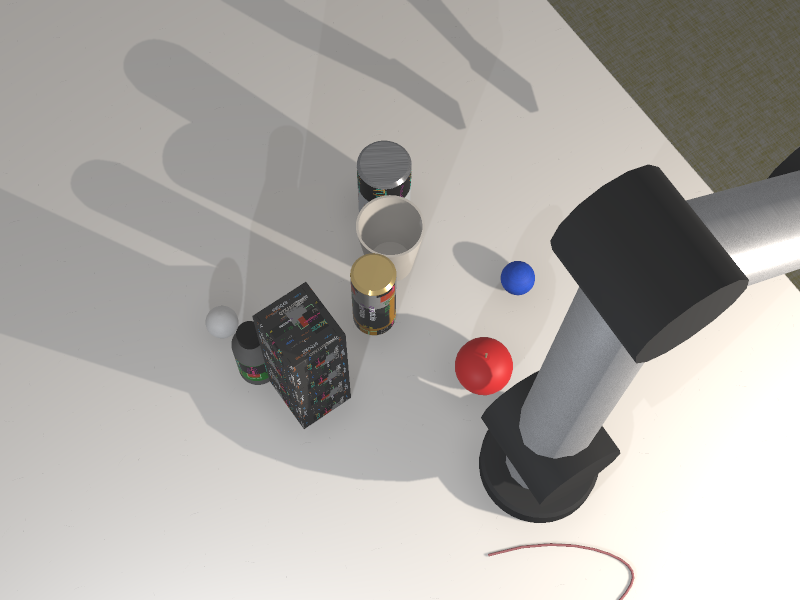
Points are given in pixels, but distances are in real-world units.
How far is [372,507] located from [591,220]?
61.4 cm

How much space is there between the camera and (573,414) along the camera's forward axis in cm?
115.4

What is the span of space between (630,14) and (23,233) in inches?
58.28

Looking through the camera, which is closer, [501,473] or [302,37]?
[501,473]

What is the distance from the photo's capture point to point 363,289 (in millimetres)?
1386

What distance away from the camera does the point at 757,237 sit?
0.96 m

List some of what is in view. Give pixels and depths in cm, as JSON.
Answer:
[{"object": "ball", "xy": [221, 322], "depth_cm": 147.1}]

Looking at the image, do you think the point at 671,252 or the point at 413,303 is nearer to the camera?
the point at 671,252

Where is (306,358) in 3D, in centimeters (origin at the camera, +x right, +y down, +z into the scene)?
(-9.7, 6.1, 126.7)

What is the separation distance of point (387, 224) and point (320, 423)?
0.26m

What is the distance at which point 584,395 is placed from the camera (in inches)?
43.62

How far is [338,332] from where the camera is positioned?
1279 millimetres

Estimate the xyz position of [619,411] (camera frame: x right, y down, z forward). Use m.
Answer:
(0.264, 0.134, 1.473)

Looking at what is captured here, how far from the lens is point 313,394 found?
137.4 cm

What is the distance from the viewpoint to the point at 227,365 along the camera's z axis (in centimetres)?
149.0

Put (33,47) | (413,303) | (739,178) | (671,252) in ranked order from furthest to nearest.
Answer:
(739,178)
(33,47)
(413,303)
(671,252)

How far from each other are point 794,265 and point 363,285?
20.73 inches

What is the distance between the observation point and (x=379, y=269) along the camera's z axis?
139.5 centimetres
